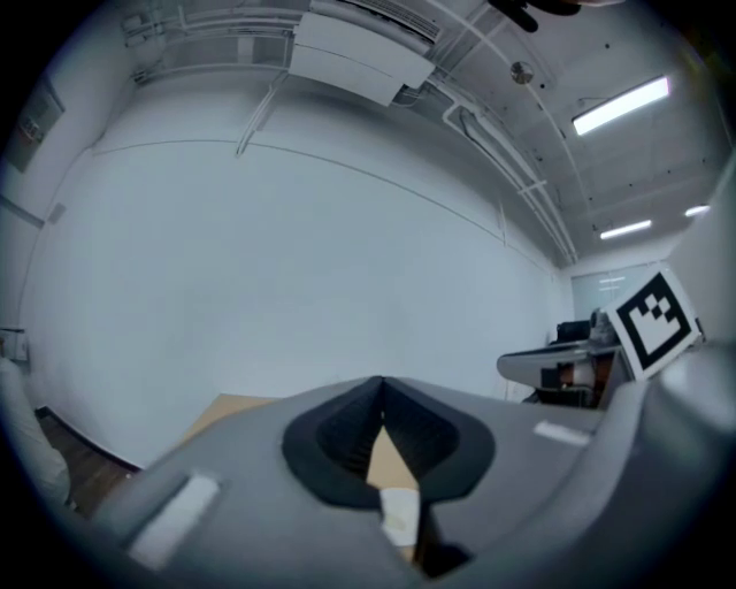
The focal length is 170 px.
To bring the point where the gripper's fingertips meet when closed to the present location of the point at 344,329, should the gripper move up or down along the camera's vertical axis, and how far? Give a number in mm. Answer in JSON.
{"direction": "down", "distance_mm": 117}

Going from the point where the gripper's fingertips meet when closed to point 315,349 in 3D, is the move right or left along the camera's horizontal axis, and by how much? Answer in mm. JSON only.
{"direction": "left", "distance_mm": 258}

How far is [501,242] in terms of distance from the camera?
1593 millimetres

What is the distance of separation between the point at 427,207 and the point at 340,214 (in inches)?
25.82

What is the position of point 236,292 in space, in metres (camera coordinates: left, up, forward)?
(0.568, 0.003, 0.620)

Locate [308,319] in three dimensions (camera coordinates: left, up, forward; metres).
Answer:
(0.279, -0.115, 0.738)

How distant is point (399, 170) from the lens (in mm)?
1086

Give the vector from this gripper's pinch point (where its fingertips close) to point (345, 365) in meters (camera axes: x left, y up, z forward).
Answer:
(0.131, -0.286, 0.667)

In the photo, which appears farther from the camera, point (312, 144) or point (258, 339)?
point (312, 144)

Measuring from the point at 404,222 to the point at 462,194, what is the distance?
878mm

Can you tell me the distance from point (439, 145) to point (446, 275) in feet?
4.699

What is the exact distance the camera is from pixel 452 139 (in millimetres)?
1538

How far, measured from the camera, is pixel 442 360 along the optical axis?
3.355 feet

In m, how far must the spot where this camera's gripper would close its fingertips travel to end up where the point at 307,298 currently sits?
0.701

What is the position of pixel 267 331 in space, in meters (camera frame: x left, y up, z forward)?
(0.440, -0.163, 0.659)

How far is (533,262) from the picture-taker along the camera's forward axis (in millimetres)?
2038

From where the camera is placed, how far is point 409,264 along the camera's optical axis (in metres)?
1.003

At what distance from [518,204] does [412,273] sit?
9.063 ft

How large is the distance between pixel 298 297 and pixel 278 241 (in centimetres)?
27.6

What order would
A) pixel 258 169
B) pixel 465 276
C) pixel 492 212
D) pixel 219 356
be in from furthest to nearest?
pixel 492 212 > pixel 465 276 > pixel 258 169 > pixel 219 356

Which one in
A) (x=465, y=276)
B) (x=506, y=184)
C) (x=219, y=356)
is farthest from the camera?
(x=506, y=184)

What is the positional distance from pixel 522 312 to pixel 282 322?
7.730 feet

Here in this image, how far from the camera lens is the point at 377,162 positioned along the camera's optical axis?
3.326 ft

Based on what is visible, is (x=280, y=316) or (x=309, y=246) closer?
(x=280, y=316)

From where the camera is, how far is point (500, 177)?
6.271 feet

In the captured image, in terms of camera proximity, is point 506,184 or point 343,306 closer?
point 343,306

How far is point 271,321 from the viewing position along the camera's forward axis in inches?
26.46
